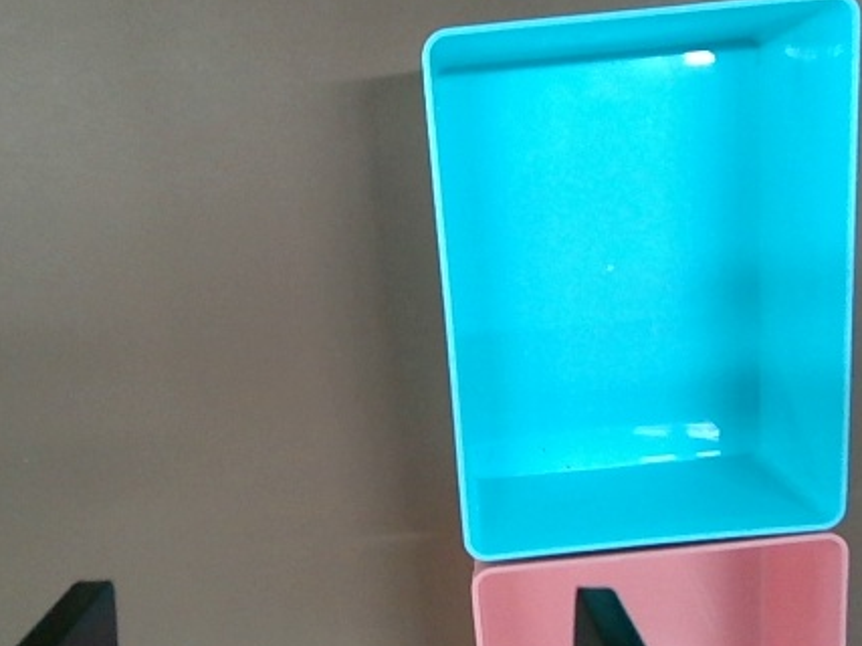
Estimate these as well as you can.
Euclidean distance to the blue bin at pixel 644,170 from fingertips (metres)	0.443
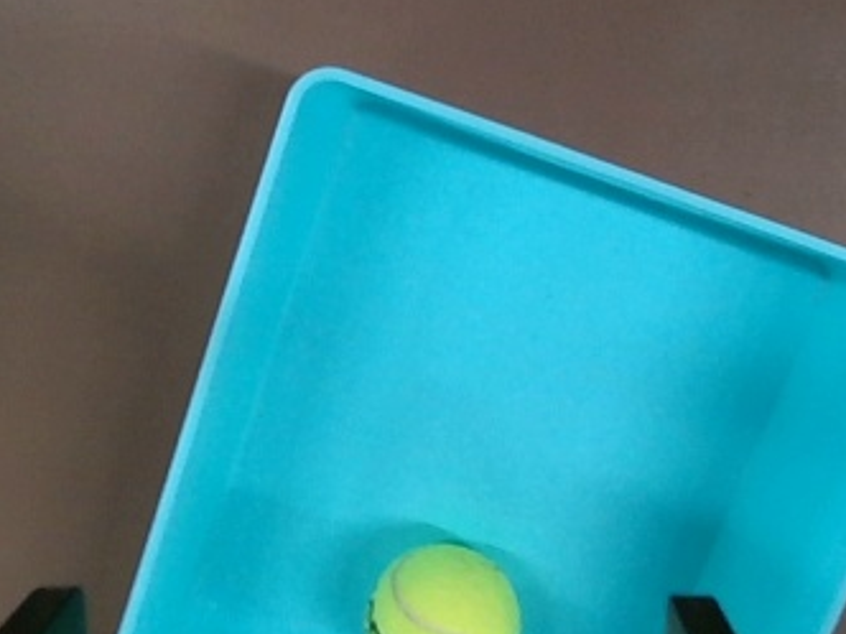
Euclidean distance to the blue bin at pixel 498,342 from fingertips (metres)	0.273
